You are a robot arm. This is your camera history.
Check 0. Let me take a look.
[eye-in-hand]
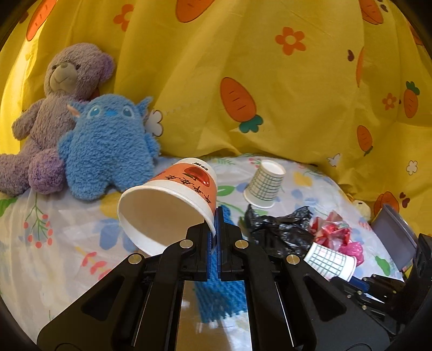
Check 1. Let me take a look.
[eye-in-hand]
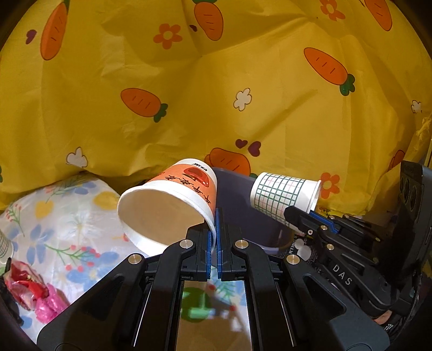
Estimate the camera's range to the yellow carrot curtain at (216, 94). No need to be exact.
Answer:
48 centimetres
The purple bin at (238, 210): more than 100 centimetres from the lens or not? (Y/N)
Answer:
N
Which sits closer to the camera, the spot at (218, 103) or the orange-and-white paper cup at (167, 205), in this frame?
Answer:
The orange-and-white paper cup at (167, 205)
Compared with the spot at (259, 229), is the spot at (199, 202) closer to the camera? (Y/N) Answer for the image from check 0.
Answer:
Y
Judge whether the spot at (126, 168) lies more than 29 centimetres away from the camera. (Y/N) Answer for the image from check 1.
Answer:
Y
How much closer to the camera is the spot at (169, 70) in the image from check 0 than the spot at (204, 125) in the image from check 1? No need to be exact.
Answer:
25 centimetres
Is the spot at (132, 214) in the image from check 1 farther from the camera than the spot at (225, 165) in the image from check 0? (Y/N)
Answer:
N
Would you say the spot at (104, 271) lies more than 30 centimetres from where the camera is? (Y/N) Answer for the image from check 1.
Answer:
N
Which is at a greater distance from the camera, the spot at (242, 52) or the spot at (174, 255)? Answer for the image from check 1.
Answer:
The spot at (242, 52)
